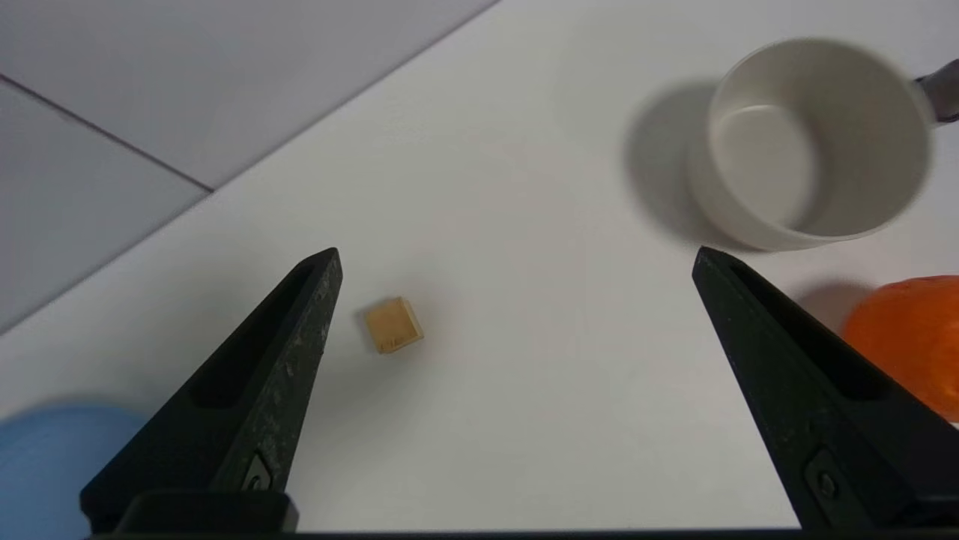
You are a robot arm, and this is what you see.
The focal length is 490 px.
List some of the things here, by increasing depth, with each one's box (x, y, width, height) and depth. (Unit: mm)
- orange plastic object: [843, 276, 116, 146]; 225 mm
- small wooden cube: [365, 297, 58, 57]; 281 mm
- blue plate: [0, 405, 146, 135]; 301 mm
- white cup: [688, 39, 248, 211]; 306 mm

